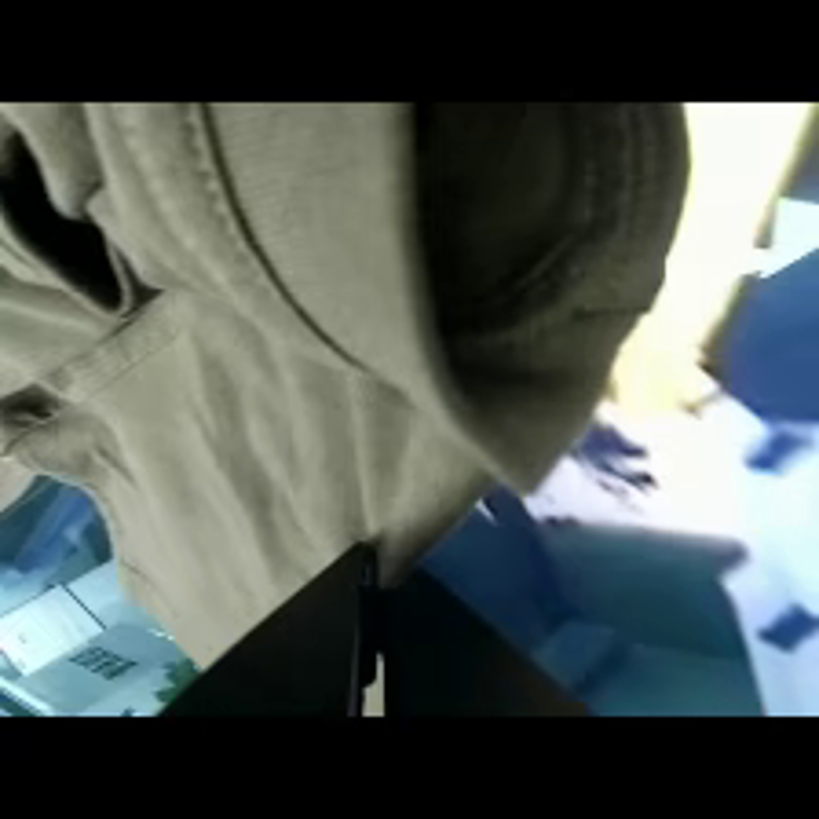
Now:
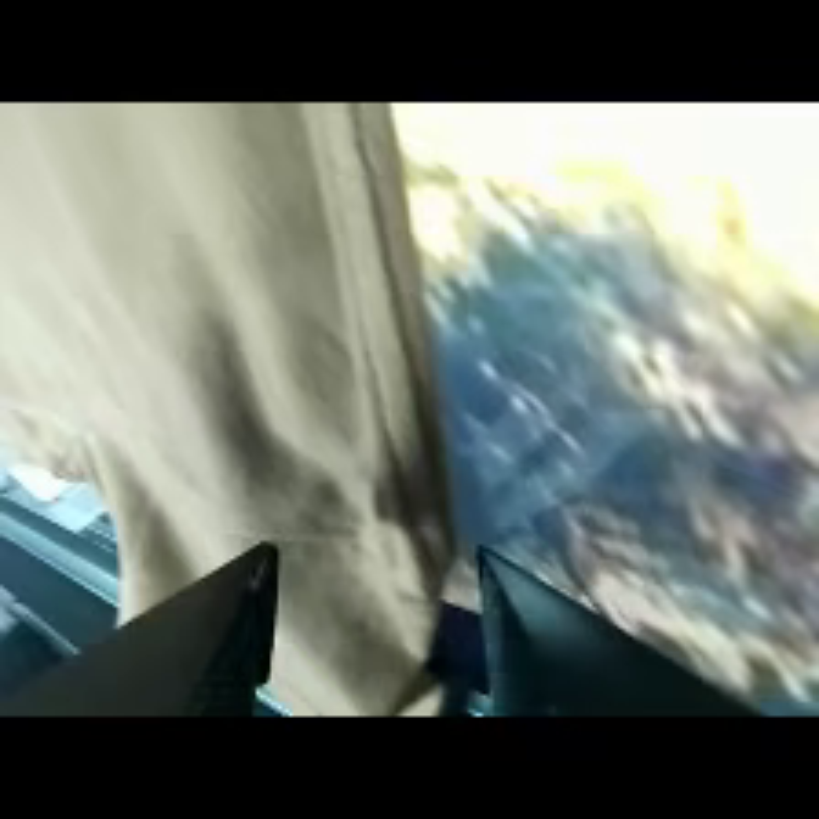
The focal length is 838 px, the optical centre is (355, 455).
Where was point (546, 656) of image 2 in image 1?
on the gripper
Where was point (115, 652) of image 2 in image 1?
on the gripper
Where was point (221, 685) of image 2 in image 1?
on the gripper
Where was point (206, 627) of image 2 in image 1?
on the gripper
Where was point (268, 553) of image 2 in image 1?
on the gripper
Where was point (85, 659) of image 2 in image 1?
on the gripper
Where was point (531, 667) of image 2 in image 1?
on the gripper
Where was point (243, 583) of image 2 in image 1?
on the gripper
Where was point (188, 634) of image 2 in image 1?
on the gripper
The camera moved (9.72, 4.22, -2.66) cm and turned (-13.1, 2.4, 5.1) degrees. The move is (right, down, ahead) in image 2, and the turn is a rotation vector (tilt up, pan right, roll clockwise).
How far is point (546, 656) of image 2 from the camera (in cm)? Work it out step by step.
Same point in image 1: it moves with the camera, so can't triangulate
Depth ≈ 12.1 cm
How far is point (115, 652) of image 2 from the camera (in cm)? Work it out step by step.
Same point in image 1: it moves with the camera, so can't triangulate
Depth ≈ 11.2 cm
